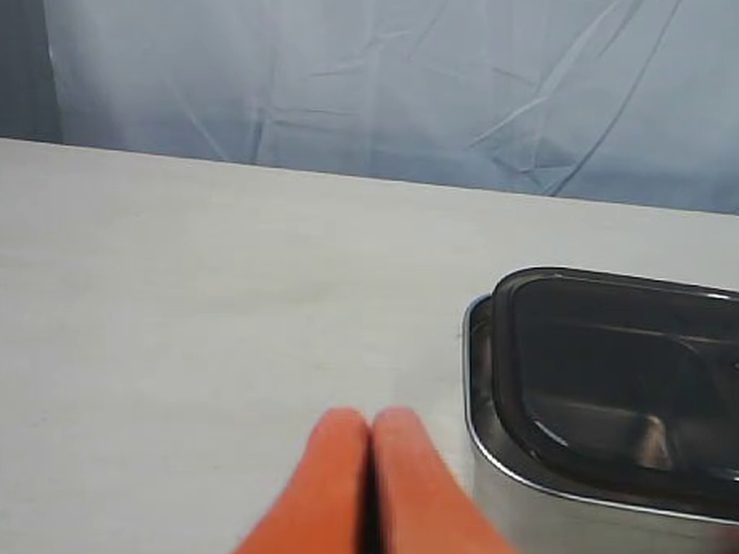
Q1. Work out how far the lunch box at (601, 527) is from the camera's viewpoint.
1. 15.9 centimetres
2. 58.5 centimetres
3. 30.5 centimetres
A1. 3. 30.5 centimetres

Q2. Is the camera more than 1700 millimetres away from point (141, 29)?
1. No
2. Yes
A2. 1. No

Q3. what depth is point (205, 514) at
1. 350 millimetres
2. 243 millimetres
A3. 1. 350 millimetres

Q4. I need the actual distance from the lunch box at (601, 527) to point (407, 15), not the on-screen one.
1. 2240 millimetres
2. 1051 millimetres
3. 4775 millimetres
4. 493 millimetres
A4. 4. 493 millimetres

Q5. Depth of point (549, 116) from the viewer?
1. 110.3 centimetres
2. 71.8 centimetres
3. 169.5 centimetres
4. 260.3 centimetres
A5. 2. 71.8 centimetres

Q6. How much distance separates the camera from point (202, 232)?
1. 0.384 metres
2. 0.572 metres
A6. 2. 0.572 metres

